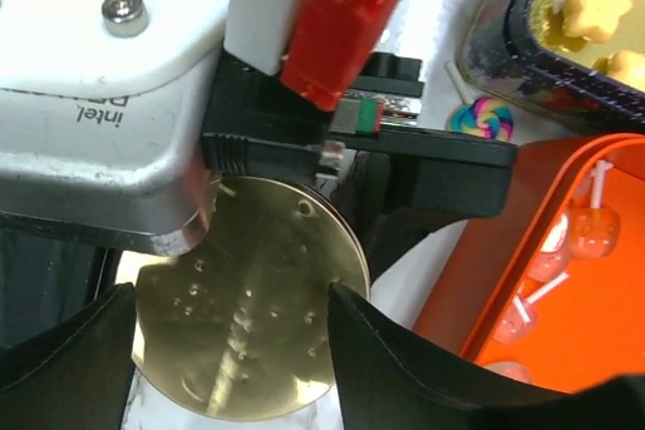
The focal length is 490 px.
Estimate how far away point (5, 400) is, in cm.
6.9
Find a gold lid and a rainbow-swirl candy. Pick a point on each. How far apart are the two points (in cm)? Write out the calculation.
Gold lid: at (231, 341), depth ~ 16.4 cm
Rainbow-swirl candy: at (486, 118), depth ~ 20.6 cm
Offset across the image ~ 13.5 cm
Depth offset = 20.6 - 16.4 = 4.2 cm
Distance = sqrt(offset across the image**2 + depth offset**2) = sqrt(13.5**2 + 4.2**2) = 14.1 cm
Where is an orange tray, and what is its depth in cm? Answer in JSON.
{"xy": [589, 337], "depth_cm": 21.6}
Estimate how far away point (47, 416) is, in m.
0.08
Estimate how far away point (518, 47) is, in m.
0.16
